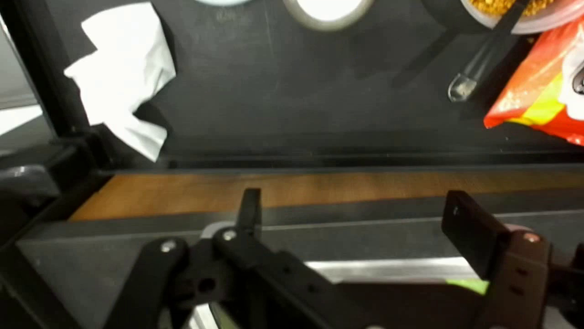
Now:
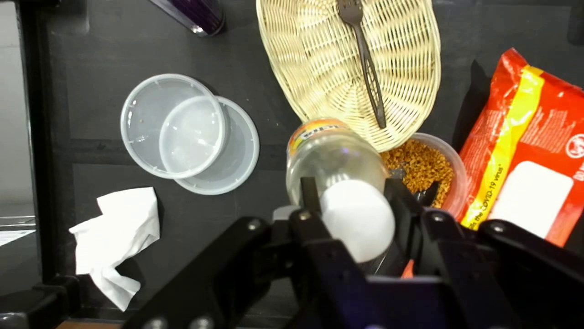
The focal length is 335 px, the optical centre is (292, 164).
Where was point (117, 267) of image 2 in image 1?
[134, 113]
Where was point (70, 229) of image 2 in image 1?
[66, 71]
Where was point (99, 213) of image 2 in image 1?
[93, 48]
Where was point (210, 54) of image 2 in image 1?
out of view
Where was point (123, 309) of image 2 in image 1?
[153, 159]
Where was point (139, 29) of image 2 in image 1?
out of view
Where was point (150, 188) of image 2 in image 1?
[147, 4]
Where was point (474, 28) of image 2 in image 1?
out of view
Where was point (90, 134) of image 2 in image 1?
out of view
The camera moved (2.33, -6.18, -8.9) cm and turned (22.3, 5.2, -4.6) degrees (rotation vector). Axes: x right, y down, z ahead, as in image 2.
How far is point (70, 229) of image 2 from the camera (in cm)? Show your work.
In image 1: (66, 71)
Lens distortion: small
Corrected for the turn = (66, 71) rotated by (-22.3, -5.2, 4.6) degrees = (33, 183)
Parallax in y = 183 − 229 = -46 px
Pixels from centre = 183 − 164 = 19 px
Depth = (focal length × move down − pixels from centre × move ahead) / parallax = (335 × (-6.18) − 19 × (-8.9)) / (-46) = (-2070.3 − (-169.1)) / (-46) = -1901.2 / (-46) = 41.3 cm
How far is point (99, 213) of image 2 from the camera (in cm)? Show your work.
In image 1: (93, 48)
Lens distortion: small
Corrected for the turn = (93, 48) rotated by (-22.3, -5.2, 4.6) degrees = (69, 164)
Parallax in y = 164 − 213 = -49 px
Pixels from centre = 164 − 164 = 0 px
Depth = (focal length × move down − pixels from centre × move ahead) / parallax = (335 × (-6.18) − 0 × (-8.9)) / (-49) = (-2070.3 − 0) / (-49) = -2070.3 / (-49) = 42.3 cm
